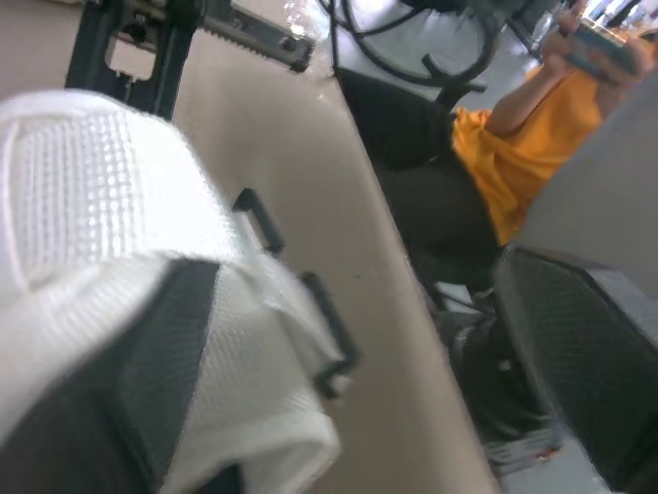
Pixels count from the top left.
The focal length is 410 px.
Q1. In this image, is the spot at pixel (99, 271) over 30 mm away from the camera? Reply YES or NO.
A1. YES

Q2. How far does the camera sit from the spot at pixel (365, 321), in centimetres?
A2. 20.4 cm

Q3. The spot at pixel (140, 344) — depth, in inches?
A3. 2.4 in

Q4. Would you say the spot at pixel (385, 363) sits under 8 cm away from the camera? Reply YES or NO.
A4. NO

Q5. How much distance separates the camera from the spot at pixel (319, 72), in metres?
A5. 0.334 m

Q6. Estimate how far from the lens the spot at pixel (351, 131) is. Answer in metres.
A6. 0.304 m

